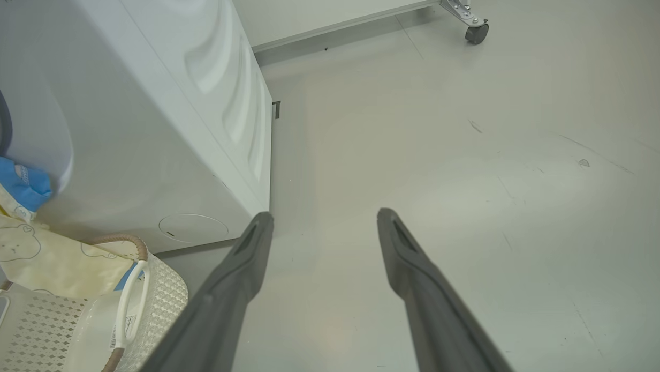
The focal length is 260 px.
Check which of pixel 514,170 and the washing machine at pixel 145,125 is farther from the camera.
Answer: Pixel 514,170.
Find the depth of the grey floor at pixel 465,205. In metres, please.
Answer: Around 0.473 metres.
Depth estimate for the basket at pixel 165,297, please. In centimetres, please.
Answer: Around 39.7 centimetres.
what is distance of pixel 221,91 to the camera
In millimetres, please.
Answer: Around 410 millimetres.
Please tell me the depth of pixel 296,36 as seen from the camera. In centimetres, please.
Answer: Around 80.3 centimetres.
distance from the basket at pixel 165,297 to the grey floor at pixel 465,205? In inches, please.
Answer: Around 20.2 inches.
